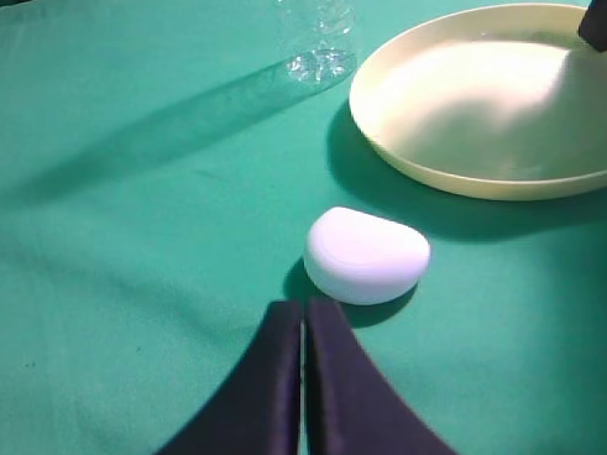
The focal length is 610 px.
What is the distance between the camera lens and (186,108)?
454 mm

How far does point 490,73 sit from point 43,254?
11.97 inches

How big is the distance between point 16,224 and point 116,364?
0.15m

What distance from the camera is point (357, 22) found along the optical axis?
0.49 meters

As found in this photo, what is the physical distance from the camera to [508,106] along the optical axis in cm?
36.9

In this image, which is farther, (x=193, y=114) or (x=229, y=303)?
(x=193, y=114)

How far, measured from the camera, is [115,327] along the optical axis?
1.052 feet

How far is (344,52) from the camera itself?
1.431 ft

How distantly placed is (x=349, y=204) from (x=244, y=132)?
0.361 ft

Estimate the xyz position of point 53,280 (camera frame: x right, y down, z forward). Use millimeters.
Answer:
(-146, 31, 359)

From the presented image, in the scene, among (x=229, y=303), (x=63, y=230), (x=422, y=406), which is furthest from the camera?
(x=63, y=230)

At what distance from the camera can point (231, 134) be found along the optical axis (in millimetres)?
416

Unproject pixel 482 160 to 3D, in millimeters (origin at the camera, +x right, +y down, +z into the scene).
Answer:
(101, -38, 344)

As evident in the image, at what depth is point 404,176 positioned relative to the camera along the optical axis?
35.0 centimetres

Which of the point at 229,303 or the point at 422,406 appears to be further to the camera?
the point at 229,303

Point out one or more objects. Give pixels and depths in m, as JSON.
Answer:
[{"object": "plate", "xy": [492, 120], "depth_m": 0.364}]

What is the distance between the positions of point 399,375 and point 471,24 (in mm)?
268

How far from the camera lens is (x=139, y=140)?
0.44 m
